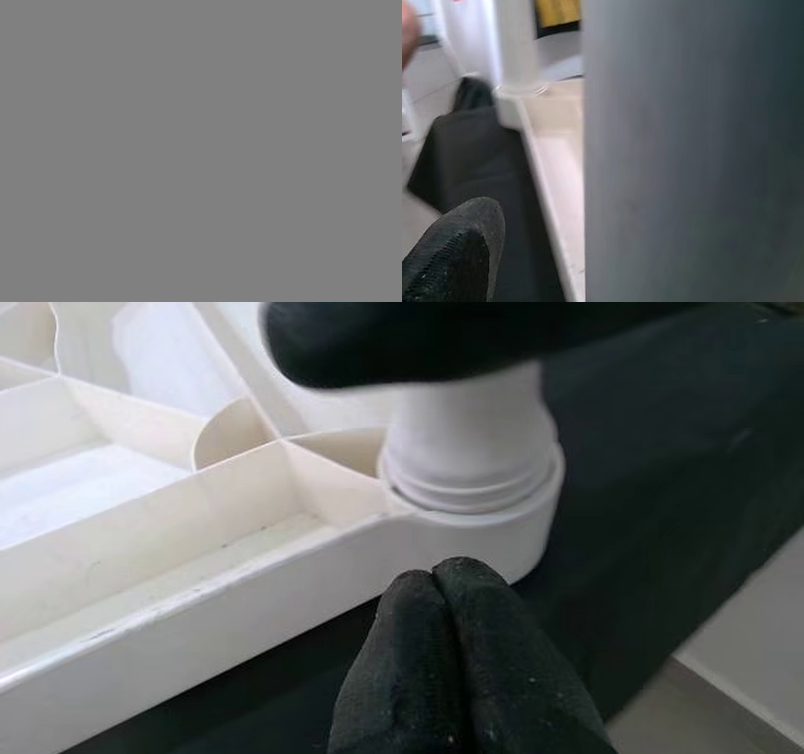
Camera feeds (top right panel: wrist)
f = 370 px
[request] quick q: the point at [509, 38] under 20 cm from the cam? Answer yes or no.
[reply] No.
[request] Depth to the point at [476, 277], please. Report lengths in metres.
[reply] 0.072 m.
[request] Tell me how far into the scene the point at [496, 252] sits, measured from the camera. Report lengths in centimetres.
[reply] 8.1 cm.
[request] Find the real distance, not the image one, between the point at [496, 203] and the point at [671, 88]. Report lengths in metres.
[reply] 0.053 m.
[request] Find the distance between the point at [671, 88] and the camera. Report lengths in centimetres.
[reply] 6.4 cm.
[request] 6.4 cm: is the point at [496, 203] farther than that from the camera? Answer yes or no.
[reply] Yes.
